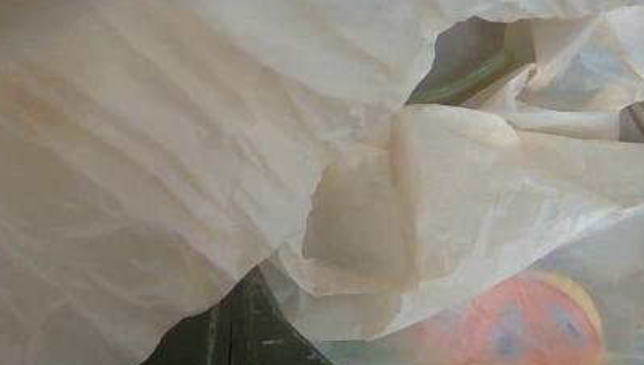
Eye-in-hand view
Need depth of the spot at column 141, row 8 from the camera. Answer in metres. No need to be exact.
That's 0.11 metres.
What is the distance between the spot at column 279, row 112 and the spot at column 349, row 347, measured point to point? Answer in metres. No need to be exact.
I'd say 0.07 metres.
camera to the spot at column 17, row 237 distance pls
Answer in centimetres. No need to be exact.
The camera is 11 centimetres from the spot at column 17, row 237.
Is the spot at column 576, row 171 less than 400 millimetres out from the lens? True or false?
True.
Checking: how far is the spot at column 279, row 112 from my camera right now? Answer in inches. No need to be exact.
Looks like 5 inches.
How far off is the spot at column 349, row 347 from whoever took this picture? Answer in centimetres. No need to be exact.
Its depth is about 16 centimetres.
